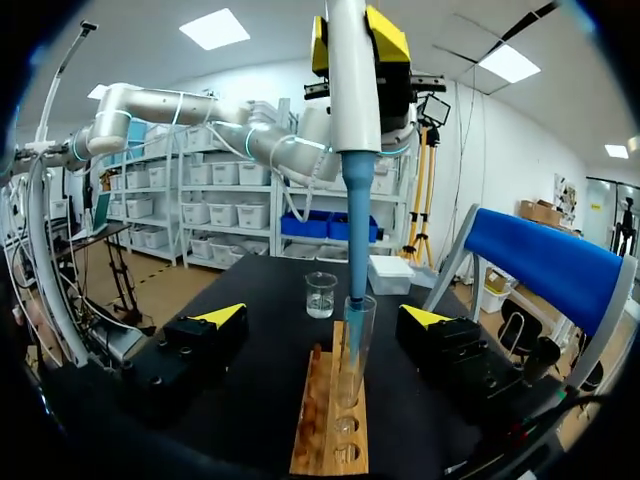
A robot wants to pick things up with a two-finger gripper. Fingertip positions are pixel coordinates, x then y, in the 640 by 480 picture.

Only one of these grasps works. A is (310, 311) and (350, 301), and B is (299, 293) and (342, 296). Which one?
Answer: B

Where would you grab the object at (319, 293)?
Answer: [[300, 290], [340, 292]]

